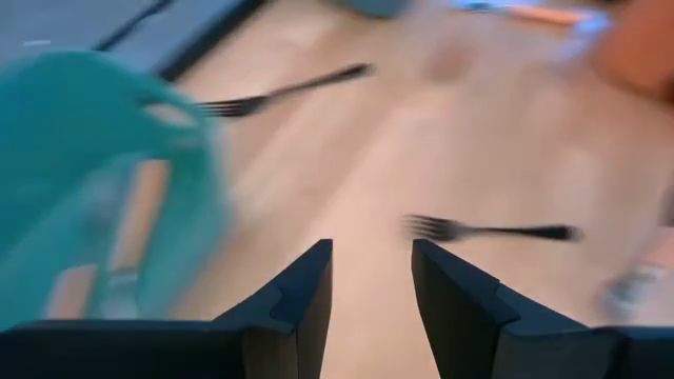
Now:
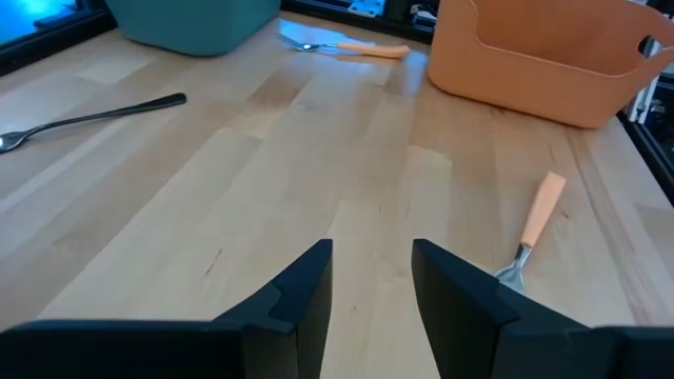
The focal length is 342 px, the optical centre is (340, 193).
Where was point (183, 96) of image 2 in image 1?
[366, 65]
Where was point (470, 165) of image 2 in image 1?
[622, 173]
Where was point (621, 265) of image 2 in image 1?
out of view
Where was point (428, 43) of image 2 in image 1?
[613, 0]
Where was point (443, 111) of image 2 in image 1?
[610, 102]
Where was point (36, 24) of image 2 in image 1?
out of view
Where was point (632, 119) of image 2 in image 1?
out of view
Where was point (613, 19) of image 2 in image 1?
out of view
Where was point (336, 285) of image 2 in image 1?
[487, 266]
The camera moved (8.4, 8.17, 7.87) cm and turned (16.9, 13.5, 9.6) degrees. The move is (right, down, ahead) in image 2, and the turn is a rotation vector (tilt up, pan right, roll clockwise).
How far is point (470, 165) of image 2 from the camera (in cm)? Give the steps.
In image 1: (622, 173)
Lens distortion: small
With the camera's turn undone = (622, 173) rotated by (-16.9, -13.5, -9.6) degrees = (510, 236)
Disparity in y = 236 − 165 = 71 px
Pixels from centre = 236 − 193 = 43 px
Depth = (focal length × move down − pixels from centre × move ahead) / disparity = (342 × 8.17 − 43 × 7.87) / 71 = (2794.14 − 338.41) / 71 = 2455.73 / 71 = 34.6 cm
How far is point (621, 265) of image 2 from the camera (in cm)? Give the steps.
In image 1: out of view, so can't triangulate
Depth by eye ≈ 28.4 cm
